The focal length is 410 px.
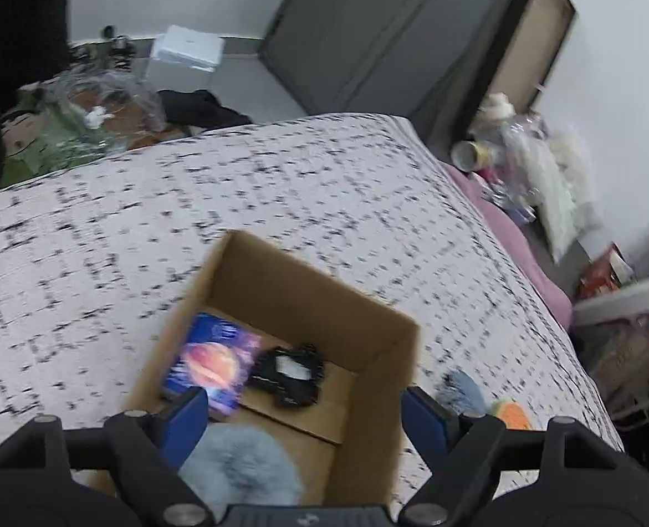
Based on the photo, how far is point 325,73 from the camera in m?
1.355

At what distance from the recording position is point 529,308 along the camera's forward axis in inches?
22.00

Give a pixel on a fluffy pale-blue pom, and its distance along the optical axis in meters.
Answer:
(244, 472), 0.206 meters

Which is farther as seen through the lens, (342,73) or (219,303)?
(342,73)

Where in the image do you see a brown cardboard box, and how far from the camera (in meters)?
(388, 358), 0.307 meters

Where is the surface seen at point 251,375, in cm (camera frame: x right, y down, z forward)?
(-5.3, 8.1, 29.0)

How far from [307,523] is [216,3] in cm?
152.0

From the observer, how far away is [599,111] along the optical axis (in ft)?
2.674

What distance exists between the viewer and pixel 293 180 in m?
0.460

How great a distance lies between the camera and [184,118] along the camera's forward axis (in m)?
1.047

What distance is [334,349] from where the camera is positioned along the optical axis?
332mm

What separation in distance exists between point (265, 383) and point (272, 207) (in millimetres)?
200

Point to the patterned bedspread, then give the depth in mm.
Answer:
(34,281), 263 mm

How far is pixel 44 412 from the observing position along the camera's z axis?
0.727 ft

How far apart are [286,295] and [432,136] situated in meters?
0.568

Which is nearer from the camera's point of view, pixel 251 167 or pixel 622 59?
pixel 251 167

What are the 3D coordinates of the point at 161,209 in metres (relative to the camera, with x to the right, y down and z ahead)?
(-0.148, -0.051, 0.354)

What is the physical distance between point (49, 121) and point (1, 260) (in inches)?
32.22

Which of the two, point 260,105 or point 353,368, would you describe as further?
point 260,105

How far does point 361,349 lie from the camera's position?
32.4cm
